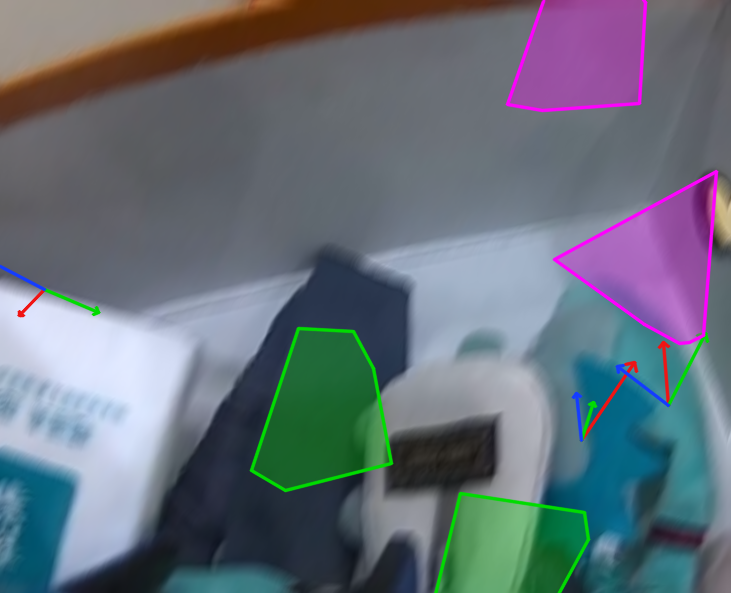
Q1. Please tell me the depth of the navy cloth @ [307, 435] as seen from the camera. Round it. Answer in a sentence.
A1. The depth of the navy cloth @ [307, 435] is 20 cm.

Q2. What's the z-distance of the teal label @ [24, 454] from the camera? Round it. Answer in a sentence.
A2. Looking through the camera, the teal label @ [24, 454] is about 15 cm away.

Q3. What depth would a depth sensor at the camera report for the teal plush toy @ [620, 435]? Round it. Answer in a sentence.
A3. Along the camera's viewing axis, the teal plush toy @ [620, 435] is 18 cm out.

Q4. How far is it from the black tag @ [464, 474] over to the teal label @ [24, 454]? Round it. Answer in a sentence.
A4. A string stretched from the black tag @ [464, 474] to the teal label @ [24, 454] would measure 10 cm.

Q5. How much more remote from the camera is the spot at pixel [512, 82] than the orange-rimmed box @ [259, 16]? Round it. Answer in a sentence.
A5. From the camera, the spot at pixel [512, 82] is more distant than the orange-rimmed box @ [259, 16] by 3 cm.

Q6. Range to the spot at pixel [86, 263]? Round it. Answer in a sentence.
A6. The distance from the camera to the spot at pixel [86, 263] is 21 cm.

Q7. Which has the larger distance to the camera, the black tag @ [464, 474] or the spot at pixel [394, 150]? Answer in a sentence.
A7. Between the black tag @ [464, 474] and the spot at pixel [394, 150], the greater distance from the camera belongs to the spot at pixel [394, 150].

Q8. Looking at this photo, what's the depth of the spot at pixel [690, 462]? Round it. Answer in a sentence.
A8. The estimated depth of the spot at pixel [690, 462] from the camera is 18 cm.

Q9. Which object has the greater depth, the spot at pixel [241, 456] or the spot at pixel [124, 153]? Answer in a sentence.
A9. Between the spot at pixel [241, 456] and the spot at pixel [124, 153], the more distant from the lens is the spot at pixel [241, 456].

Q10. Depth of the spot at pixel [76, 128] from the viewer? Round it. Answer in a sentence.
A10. The camera is separated from the spot at pixel [76, 128] by 16 cm.

